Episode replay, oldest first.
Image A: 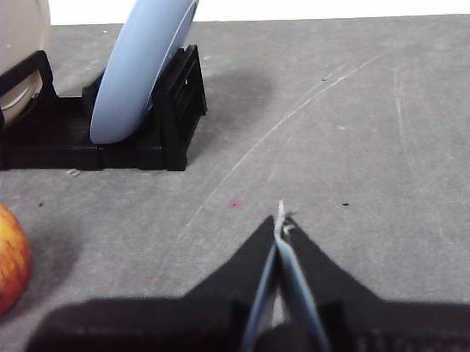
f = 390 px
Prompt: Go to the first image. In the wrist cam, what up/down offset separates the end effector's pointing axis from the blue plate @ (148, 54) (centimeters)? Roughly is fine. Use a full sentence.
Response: Seen from the wrist camera, the blue plate @ (148, 54) sits off the gripper axis vertically, at 4 centimeters up.

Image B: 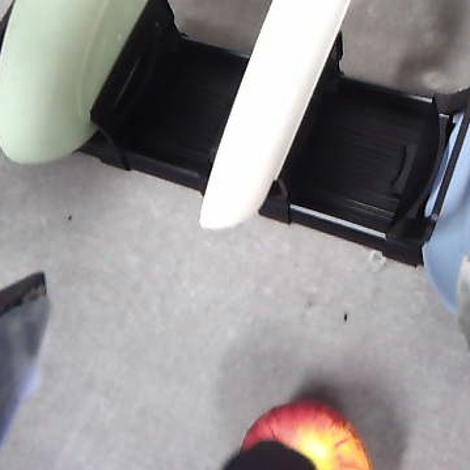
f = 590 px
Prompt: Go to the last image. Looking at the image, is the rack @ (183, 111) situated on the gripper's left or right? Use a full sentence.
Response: To line up with the rack @ (183, 111), the gripper must shift left.

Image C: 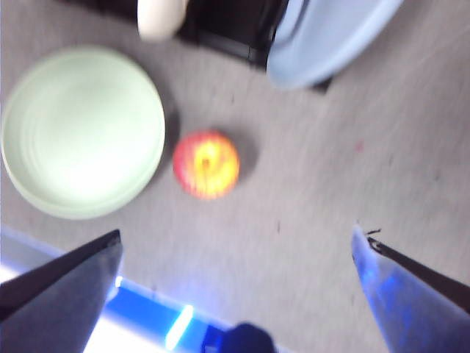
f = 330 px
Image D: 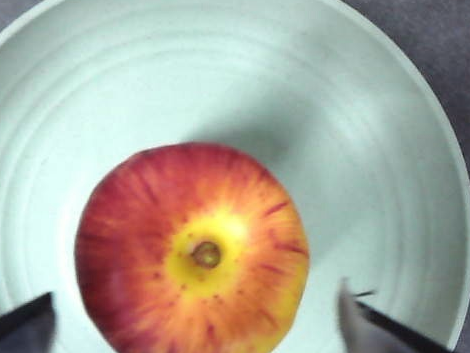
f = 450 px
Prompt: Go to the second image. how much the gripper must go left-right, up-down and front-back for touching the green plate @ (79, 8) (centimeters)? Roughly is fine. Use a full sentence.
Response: The three-part move needed to put the fingertips on the green plate @ (79, 8) is 9 centimeters to the left, 4 centimeters up and 20 centimeters forward.

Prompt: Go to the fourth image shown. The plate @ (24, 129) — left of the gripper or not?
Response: yes

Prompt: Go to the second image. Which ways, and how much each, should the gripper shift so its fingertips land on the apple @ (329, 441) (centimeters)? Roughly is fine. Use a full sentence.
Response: In gripper coordinates, the offset from the fingertips to the apple @ (329, 441) is 3 centimeters to the right, 16 centimeters down and 11 centimeters forward.

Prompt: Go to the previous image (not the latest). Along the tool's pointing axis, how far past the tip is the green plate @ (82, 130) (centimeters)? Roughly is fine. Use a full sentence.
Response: The forward offset of the green plate @ (82, 130) from the gripper's fingertips along the gripper's axis is 29 centimeters.

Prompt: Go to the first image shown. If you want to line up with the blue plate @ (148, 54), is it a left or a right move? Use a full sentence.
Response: Relative to my fingers, the blue plate @ (148, 54) is on my left.

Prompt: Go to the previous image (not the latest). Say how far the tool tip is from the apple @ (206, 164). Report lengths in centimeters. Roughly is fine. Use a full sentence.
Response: The gap from the gripper tips to the apple @ (206, 164) is around 21 centimeters.

